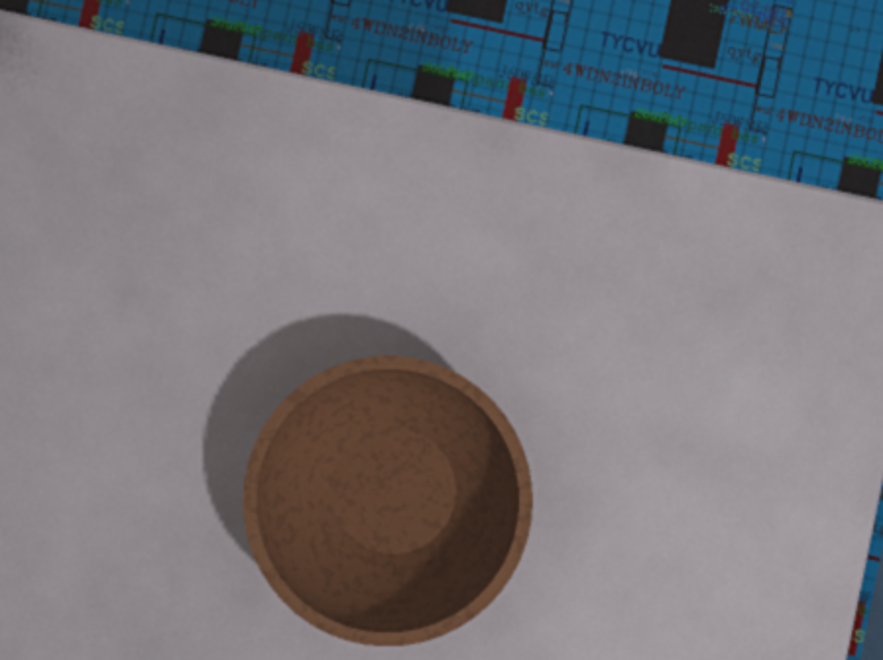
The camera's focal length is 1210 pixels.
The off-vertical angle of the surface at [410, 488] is 90°.
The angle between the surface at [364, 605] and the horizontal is 61°.
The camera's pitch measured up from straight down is 3°.
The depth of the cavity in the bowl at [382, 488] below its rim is 3.9 centimeters.
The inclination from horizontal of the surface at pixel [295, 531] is 54°.
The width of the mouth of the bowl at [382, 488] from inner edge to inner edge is 9.6 centimeters.
